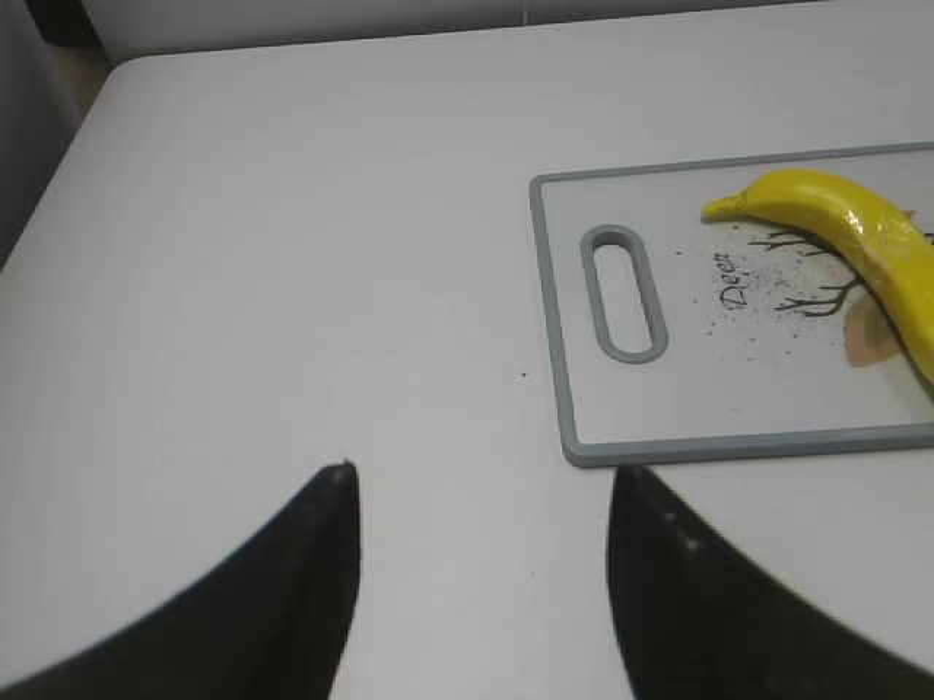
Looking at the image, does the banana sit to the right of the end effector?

yep

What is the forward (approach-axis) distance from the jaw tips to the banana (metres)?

Something like 0.307 meters.

